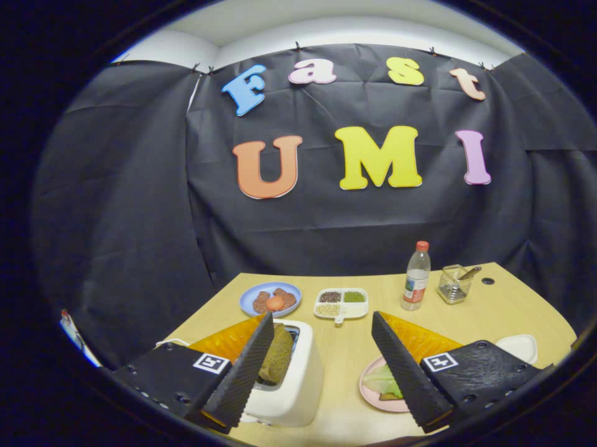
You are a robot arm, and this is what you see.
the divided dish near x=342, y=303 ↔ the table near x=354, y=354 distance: 21 cm
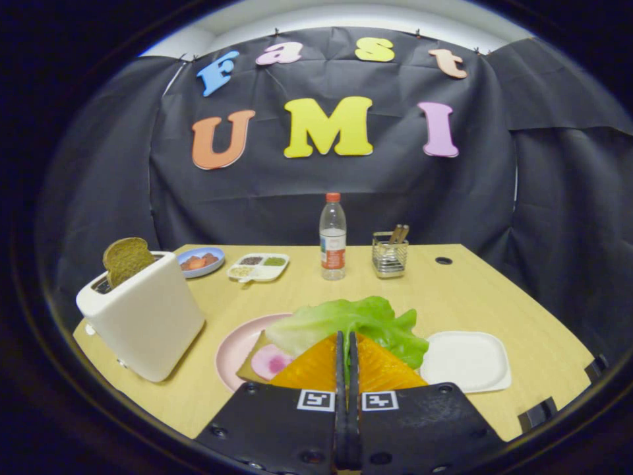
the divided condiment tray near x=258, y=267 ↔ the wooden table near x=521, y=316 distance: 66 cm
